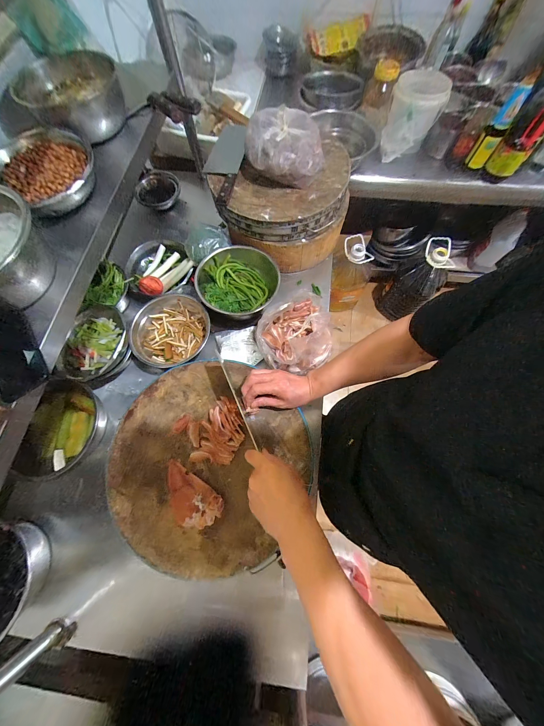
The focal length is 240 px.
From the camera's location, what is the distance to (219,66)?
1.33 metres

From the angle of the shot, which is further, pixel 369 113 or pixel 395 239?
pixel 395 239

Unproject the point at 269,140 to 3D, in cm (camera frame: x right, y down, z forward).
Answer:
(-0.7, -57.2, 60.9)

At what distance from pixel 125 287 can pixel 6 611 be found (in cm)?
80.2

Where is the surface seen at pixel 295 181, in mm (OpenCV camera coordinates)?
(64, -493, 645)

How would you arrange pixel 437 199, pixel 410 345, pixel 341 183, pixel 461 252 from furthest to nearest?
pixel 461 252
pixel 437 199
pixel 341 183
pixel 410 345

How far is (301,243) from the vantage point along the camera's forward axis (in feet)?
2.28

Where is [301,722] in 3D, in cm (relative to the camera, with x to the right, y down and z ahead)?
(7.3, 87.7, 58.0)

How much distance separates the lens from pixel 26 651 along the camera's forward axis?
0.47 metres

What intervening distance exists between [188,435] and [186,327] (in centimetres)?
36.4

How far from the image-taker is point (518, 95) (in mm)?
828

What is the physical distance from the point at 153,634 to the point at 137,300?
886 millimetres

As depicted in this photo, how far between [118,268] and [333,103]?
1217 mm

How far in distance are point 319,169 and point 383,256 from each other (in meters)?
0.95

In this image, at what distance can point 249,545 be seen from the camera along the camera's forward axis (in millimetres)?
440

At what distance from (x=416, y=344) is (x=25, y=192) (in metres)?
0.84

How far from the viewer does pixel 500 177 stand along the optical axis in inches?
37.56

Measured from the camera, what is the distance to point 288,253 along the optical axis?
72.1 centimetres

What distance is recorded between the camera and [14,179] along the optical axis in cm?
51.8

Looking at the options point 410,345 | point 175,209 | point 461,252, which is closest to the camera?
point 410,345

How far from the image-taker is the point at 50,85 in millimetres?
558

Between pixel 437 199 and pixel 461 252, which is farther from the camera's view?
pixel 461 252
